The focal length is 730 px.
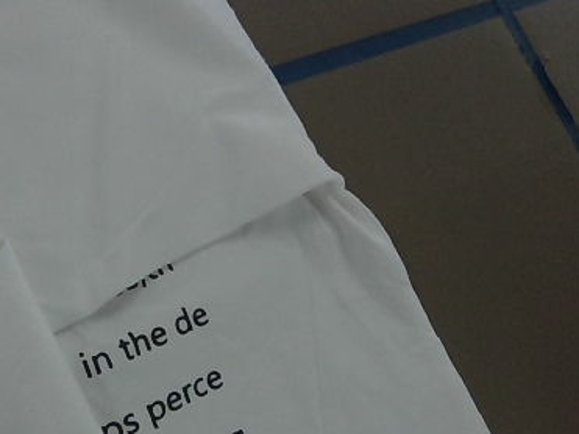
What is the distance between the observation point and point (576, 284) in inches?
14.48

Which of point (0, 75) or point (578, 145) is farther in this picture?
point (578, 145)

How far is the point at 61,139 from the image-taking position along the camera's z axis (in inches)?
10.01

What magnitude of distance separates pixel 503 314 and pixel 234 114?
0.154 m

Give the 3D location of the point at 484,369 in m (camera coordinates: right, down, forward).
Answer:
(0.084, 0.066, 0.318)

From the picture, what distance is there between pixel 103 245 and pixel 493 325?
18.1cm

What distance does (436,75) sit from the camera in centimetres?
37.0

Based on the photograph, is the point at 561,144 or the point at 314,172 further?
the point at 561,144

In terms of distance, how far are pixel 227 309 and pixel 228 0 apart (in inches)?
5.51

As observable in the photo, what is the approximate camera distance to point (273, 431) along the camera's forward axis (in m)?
0.255

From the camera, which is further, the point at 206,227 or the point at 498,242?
the point at 498,242

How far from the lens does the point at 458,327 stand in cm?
31.9

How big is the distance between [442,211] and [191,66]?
133 mm

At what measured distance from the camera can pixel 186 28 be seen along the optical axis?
292 millimetres

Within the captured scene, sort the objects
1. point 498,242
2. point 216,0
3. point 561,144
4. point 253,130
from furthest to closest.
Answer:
point 561,144 > point 498,242 > point 216,0 > point 253,130

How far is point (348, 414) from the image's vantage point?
0.894 ft

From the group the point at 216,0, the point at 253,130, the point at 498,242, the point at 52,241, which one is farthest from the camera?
the point at 498,242

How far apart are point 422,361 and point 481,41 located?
0.185 meters

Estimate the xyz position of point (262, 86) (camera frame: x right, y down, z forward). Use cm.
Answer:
(-1.1, -5.3, 29.8)

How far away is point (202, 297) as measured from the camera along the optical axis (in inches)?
10.19

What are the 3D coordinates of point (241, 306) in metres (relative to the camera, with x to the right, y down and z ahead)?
(-0.018, 0.033, 0.265)

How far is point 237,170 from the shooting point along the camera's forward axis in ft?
0.913

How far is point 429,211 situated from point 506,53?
12.0 cm
